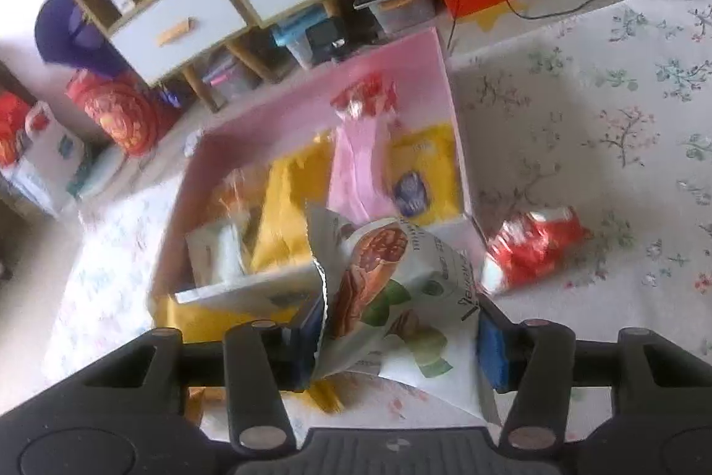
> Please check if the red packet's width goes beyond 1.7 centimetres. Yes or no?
Yes.
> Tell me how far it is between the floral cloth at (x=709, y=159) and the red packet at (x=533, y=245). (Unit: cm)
Roughly 13.5 centimetres.
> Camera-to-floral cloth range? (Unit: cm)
The camera is 23.7 centimetres from the floral cloth.
